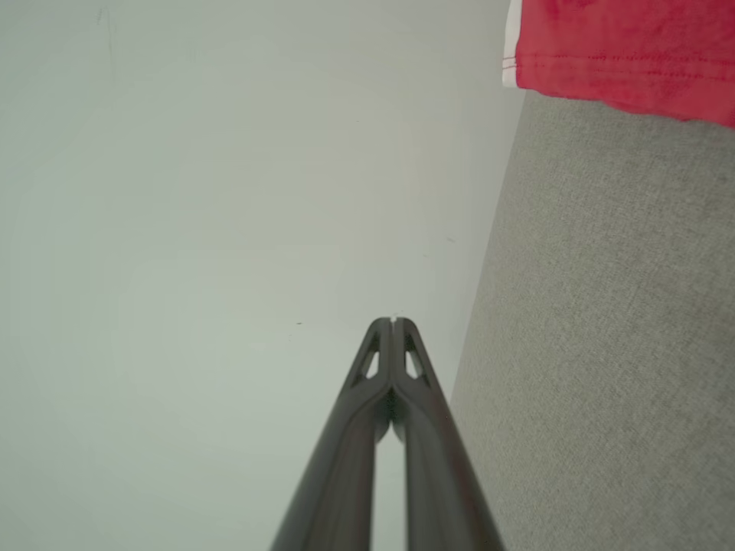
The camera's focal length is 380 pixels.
Seen from the camera, the spot at pixel (x=16, y=140) lies at a depth of 0.432 metres.
The spot at pixel (x=14, y=75) has a depth from the camera of 0.415 metres.
Judging by eye, the spot at pixel (x=134, y=138) is 0.416 metres from the camera.
The distance between the lens and the spot at pixel (x=115, y=83) is 0.403 metres.
